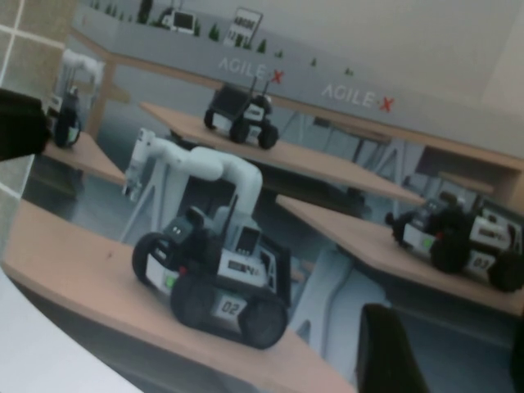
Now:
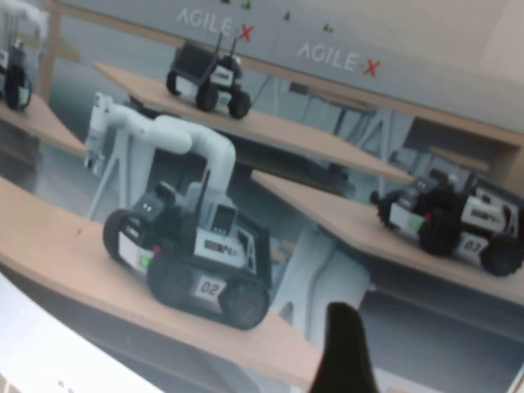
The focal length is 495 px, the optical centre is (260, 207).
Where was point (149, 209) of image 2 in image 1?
[178, 232]
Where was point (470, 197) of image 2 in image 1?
[477, 217]
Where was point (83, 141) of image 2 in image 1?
[123, 171]
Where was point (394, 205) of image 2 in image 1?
[407, 225]
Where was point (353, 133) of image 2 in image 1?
[370, 161]
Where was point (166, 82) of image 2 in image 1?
[204, 118]
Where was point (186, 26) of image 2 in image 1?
[225, 72]
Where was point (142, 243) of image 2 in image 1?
[169, 265]
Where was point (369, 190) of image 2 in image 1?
[384, 212]
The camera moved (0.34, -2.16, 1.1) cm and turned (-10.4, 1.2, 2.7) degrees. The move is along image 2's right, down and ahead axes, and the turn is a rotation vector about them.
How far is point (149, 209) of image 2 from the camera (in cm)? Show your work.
In image 1: (178, 232)
Lens distortion: small
With the camera's turn undone = (178, 232) rotated by (10.4, -1.2, -2.7) degrees = (166, 146)
Shift in y = 146 - 209 = -63 px
Pixels from centre = 146 - 207 = -61 px
Depth = (focal length · move down - pixels from centre · move ahead) / shift = (495 · (-2.16) - (-61) · 1.1) / (-63) = (-1069.2 - (-67.1)) / (-63) = -1002.1 / (-63) = 15.9 cm
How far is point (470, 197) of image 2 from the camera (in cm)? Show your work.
In image 1: (477, 217)
Lens distortion: small
With the camera's turn undone = (477, 217) rotated by (10.4, -1.2, -2.7) degrees = (466, 117)
Shift in y = 117 - 197 = -80 px
Pixels from centre = 117 - 207 = -90 px
Depth = (focal length · move down - pixels from centre · move ahead) / shift = (495 · (-2.16) - (-90) · 1.1) / (-80) = (-1069.2 - (-99)) / (-80) = -970.2 / (-80) = 12.1 cm
